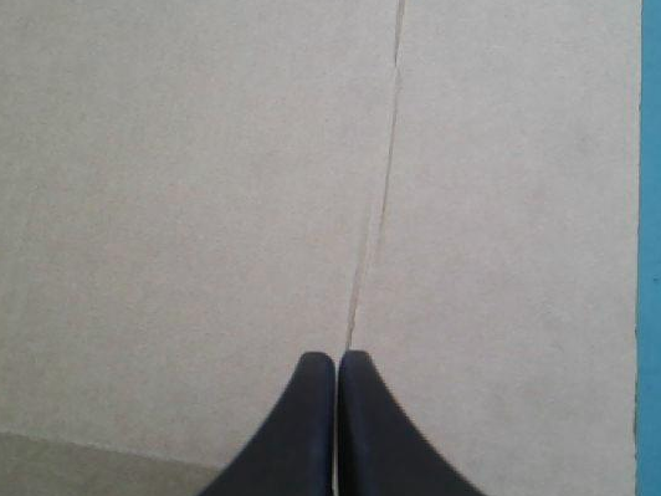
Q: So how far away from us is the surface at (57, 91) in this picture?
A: Depth: 0.26 m.
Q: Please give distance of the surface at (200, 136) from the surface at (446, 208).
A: I get 0.10 m.
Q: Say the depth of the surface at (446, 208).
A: It's 0.24 m away.
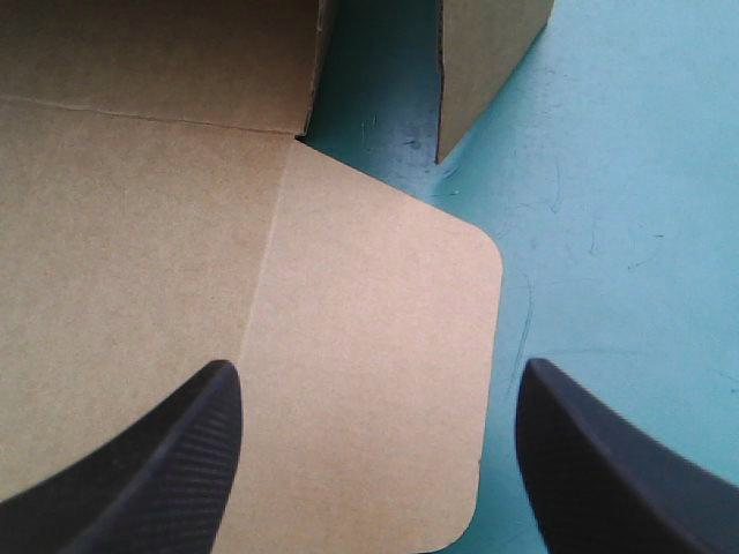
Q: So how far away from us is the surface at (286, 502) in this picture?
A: Depth: 0.21 m.
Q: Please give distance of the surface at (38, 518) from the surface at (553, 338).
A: I get 0.19 m.
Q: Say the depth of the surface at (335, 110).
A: It's 0.26 m away.
